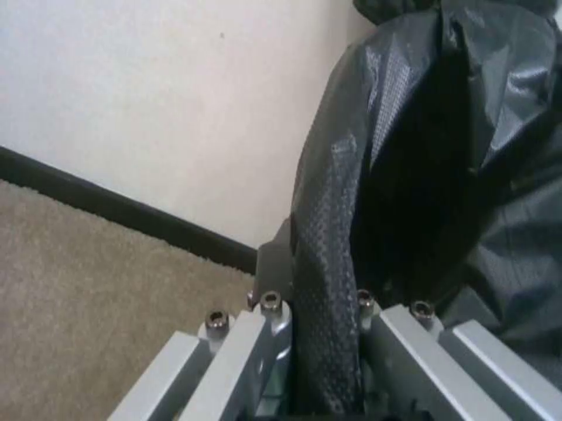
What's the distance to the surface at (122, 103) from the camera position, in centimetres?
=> 43.0 centimetres from the camera.
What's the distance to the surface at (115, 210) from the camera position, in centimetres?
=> 52.7 centimetres from the camera.
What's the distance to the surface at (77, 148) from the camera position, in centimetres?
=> 46.8 centimetres from the camera.
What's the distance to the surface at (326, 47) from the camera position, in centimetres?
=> 38.7 centimetres from the camera.
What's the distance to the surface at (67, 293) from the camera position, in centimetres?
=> 44.5 centimetres from the camera.
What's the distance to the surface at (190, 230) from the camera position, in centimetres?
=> 55.6 centimetres from the camera.
